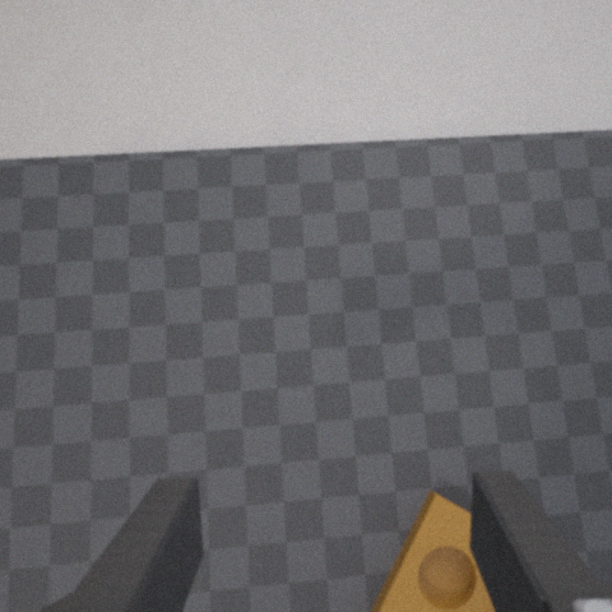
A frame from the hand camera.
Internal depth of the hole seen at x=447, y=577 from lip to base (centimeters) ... 0.9
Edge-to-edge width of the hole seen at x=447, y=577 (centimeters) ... 2.6
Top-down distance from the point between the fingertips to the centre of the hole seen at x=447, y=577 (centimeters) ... 7.1
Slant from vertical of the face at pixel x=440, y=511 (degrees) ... 90
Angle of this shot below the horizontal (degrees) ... 79
